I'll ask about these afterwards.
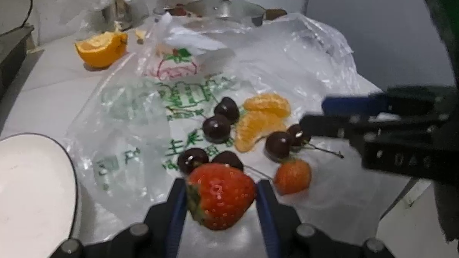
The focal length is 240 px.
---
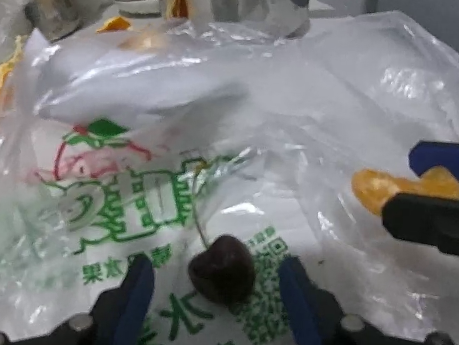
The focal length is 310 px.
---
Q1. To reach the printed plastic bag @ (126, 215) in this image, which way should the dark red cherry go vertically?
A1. up

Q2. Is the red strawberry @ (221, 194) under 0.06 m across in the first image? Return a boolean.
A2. true

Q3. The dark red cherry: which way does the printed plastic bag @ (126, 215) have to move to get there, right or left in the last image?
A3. right

